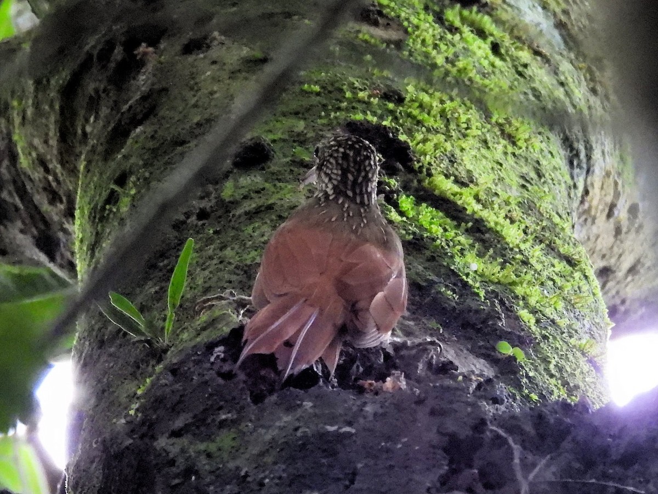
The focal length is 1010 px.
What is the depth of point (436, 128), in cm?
60.6
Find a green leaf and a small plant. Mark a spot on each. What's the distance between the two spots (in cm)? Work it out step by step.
Green leaf: at (180, 276), depth ≈ 44.8 cm
Small plant: at (138, 320), depth ≈ 44.6 cm
Offset in the image plane ≈ 2.6 cm
Depth offset = 44.8 - 44.6 = 0.2 cm
Distance = sqrt(offset in the image plane^2 + depth offset^2) = sqrt(2.6^2 + 0.2^2) = 2.6 cm
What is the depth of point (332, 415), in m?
0.40
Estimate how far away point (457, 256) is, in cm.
51.6
